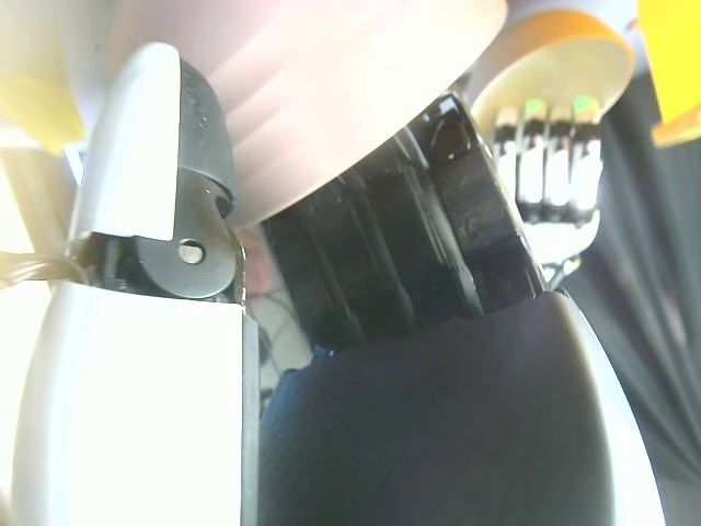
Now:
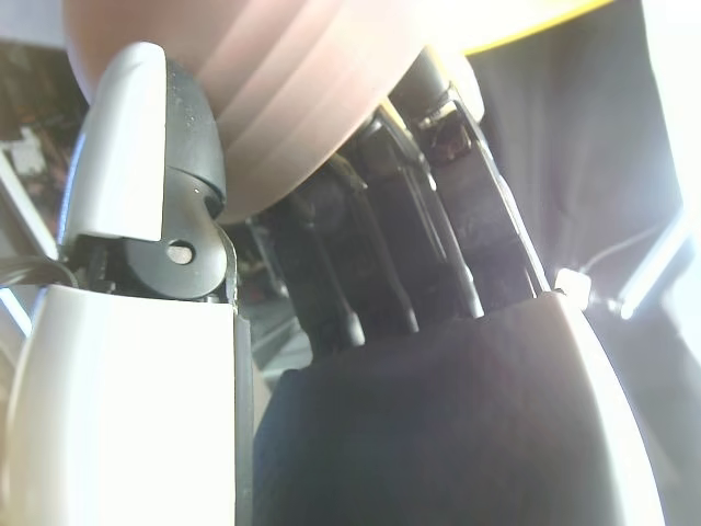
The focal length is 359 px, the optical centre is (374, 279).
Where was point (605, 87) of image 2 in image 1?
out of view
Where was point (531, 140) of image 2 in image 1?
out of view
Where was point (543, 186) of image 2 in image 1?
out of view
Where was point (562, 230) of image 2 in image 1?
out of view
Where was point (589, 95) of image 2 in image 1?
out of view
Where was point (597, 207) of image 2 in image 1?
out of view
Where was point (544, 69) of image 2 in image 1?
out of view
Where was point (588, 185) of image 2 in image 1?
out of view
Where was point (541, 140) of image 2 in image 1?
out of view
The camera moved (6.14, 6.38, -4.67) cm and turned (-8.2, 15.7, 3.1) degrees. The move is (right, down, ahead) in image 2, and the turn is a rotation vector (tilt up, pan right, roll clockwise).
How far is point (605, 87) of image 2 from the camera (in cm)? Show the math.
In image 1: out of view, so can't triangulate
Estimated depth ≈ 69.3 cm
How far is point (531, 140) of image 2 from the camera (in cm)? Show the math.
In image 1: out of view, so can't triangulate
Estimated depth ≈ 80.9 cm
